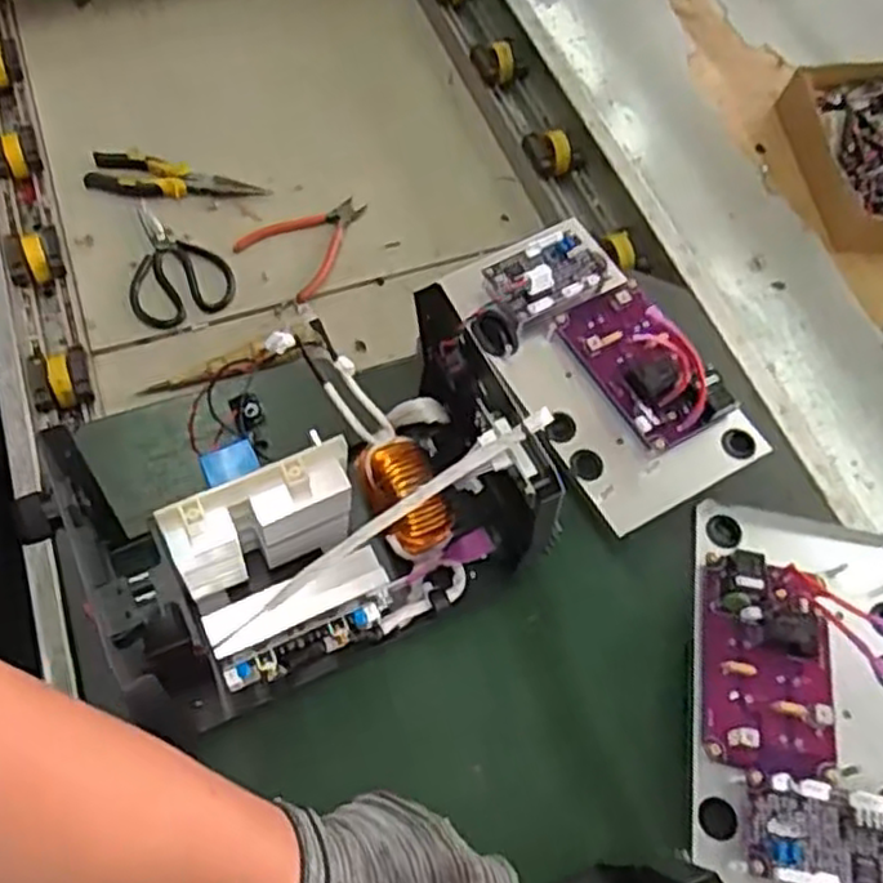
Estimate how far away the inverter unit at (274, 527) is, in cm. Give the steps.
Edges: (79, 603), (547, 409)
True size ≈ 32.6 cm
Size in the image = sqrt((547 - 79)^2 + (603 - 409)^2) = 507 px
Focal length ≈ 840 px
Depth = focal length * true size / size in the image = 840 * 32.6 / 507 = 54.0 cm
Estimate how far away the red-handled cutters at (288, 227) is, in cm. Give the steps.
Edges: (366, 209), (295, 297)
True size ≈ 12.1 cm
Size in the image = sqrt((366 - 295)^2 + (297 - 209)^2) = 113 px
Depth = focal length * true size / size in the image = 840 * 12.1 / 113 = 89.9 cm
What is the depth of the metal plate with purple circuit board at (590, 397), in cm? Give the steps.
Edges: (506, 246), (699, 495)
True size ≈ 25.1 cm
Size in the image = sqrt((699 - 506)^2 + (495 - 246)^2) = 315 px
Depth = focal length * true size / size in the image = 840 * 25.1 / 315 = 66.9 cm
